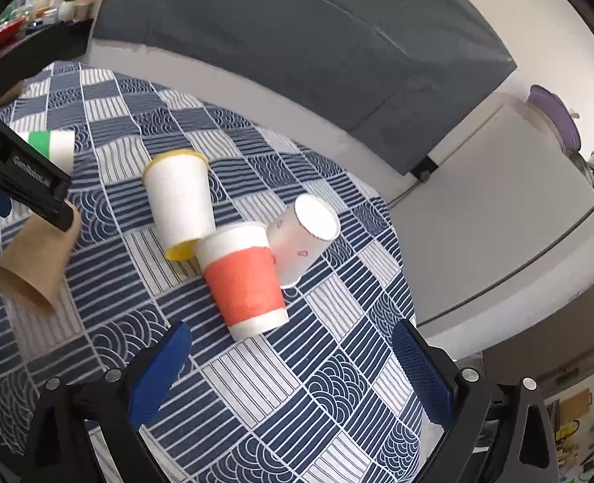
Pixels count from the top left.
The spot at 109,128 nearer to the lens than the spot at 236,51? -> Yes
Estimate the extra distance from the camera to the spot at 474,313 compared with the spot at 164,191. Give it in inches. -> 10.7 inches
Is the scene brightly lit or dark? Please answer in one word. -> Bright
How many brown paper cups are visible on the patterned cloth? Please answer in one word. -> One
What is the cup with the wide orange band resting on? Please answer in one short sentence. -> It is resting on a blue and white patterned cloth.
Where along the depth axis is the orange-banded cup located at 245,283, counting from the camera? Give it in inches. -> 7.5 inches
